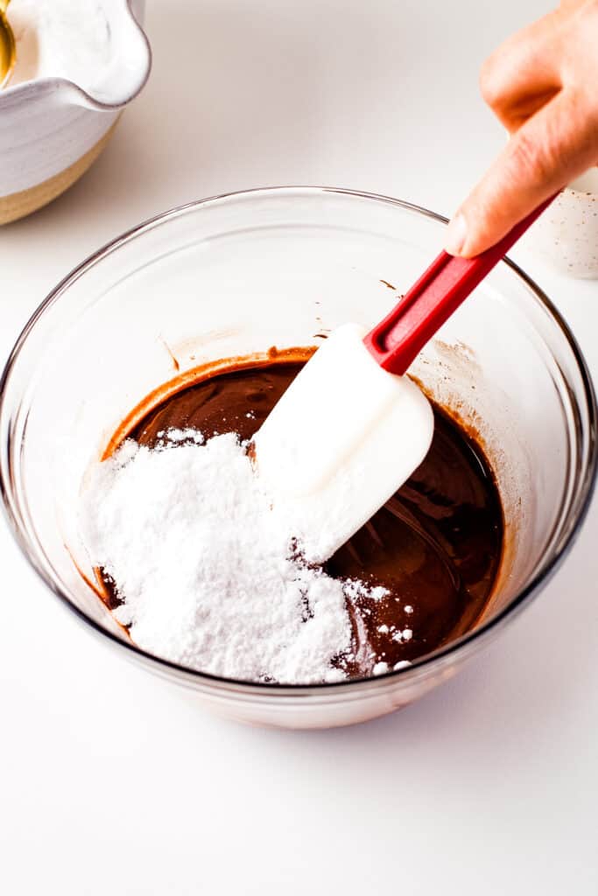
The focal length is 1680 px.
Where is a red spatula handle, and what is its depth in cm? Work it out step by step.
Location: (436, 300)
Endpoints: (375, 358), (552, 196)
Size in the image = √((552 - 375)² + (358 - 196)²) = 240 px
Physical size ≈ 8.3 cm
Depth = focal length × physical size / size in the image = 1680 × 8.3 / 240 = 58.1 cm
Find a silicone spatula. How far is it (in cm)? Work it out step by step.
Location: (362, 409)
Endpoints: (294, 530), (552, 197)
Size in the image = √((552 - 294)² + (530 - 197)²) = 421 px
Physical size ≈ 15.2 cm
Depth = focal length × physical size / size in the image = 1680 × 15.2 / 421 = 60.7 cm
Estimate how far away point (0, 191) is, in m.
0.69
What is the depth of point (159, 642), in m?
0.58
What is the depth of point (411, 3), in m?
0.80
